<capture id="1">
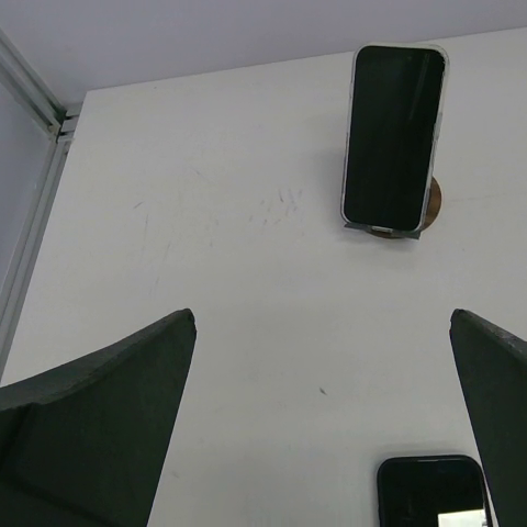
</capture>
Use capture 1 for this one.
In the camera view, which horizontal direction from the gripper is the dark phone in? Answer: right
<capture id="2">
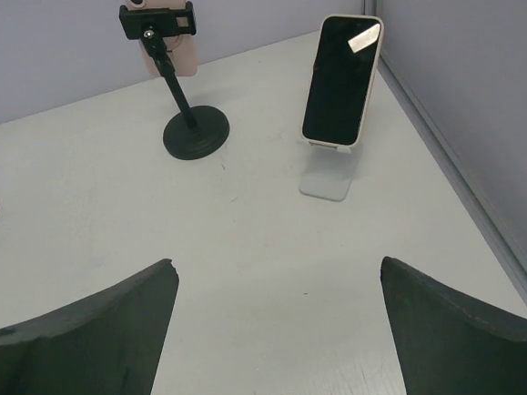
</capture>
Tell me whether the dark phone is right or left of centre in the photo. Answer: right
